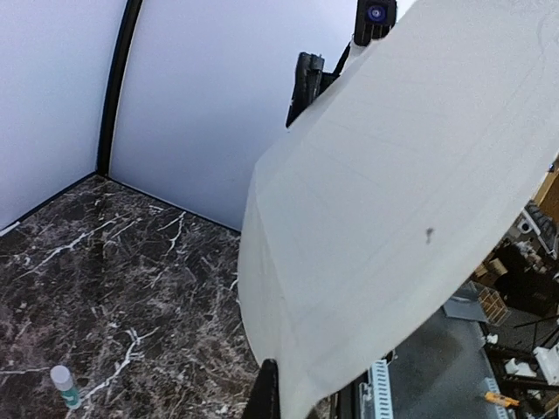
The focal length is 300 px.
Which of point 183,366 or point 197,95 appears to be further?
point 197,95

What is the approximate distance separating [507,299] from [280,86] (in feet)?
11.693

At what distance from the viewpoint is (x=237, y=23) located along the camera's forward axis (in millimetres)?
602

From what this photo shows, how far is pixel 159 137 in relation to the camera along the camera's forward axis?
75.7 cm

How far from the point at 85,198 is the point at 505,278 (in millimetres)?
3811

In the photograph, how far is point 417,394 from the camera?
1.549 feet

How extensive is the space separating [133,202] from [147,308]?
33.8 cm

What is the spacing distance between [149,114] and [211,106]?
0.183 meters

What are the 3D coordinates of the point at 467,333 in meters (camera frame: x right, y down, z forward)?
(0.563, 0.353, 0.689)

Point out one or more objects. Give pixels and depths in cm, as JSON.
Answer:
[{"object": "small white-capped bottle", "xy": [63, 387], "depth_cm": 23.9}]

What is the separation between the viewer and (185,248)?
0.639m

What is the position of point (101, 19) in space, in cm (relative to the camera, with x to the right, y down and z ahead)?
(-40.7, -45.5, 53.3)

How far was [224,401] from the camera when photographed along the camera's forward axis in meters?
0.375

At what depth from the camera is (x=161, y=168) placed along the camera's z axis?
2.606 ft

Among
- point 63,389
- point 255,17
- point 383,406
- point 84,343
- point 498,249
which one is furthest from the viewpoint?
point 498,249

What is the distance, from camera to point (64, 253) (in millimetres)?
484

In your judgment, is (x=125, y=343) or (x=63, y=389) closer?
(x=63, y=389)

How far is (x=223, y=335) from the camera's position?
0.482m
